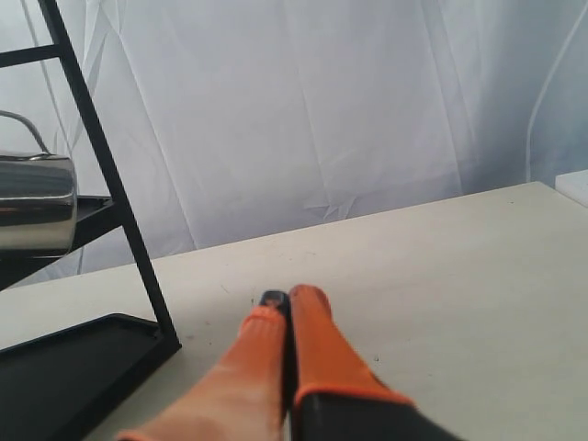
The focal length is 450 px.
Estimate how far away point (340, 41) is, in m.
0.664
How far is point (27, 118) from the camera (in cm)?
71.5
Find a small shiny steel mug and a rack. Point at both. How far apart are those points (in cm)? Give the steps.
Small shiny steel mug: at (38, 181), depth ~ 31.5 cm
Rack: at (64, 378), depth ~ 44.9 cm
Gap in the image plane ~ 19.4 cm
Depth gap = 44.9 - 31.5 = 13.4 cm
Distance = sqrt(gap in the image plane**2 + depth gap**2) = sqrt(19.4**2 + 13.4**2) = 23.6 cm
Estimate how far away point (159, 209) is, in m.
0.765
